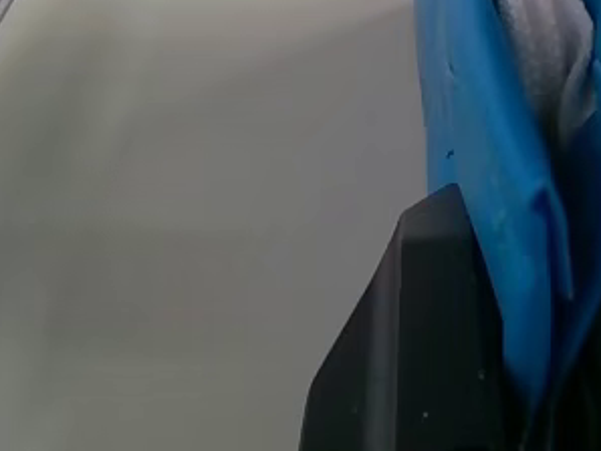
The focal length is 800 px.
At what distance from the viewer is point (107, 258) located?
173 mm

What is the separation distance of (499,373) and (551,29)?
0.034 metres

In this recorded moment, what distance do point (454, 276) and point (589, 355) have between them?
0.54 inches

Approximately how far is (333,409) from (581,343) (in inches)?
0.81

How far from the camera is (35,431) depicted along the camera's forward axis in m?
0.147

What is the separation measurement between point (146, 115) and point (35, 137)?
26mm

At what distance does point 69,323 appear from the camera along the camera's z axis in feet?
0.530

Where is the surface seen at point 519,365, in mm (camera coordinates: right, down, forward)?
(18, 12, 65)

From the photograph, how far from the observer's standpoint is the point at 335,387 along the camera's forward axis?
6.5cm

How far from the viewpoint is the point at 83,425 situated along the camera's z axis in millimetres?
146

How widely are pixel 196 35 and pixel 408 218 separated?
0.160 meters

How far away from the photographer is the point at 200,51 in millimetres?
222

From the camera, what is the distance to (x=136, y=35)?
22.8cm

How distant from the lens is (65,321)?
0.162 metres

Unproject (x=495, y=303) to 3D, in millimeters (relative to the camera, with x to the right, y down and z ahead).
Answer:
(17, 7, 70)

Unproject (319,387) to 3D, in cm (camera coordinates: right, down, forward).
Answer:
(0.2, 1.3, 6.6)

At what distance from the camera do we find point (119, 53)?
0.222 meters

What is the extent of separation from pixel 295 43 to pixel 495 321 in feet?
0.545
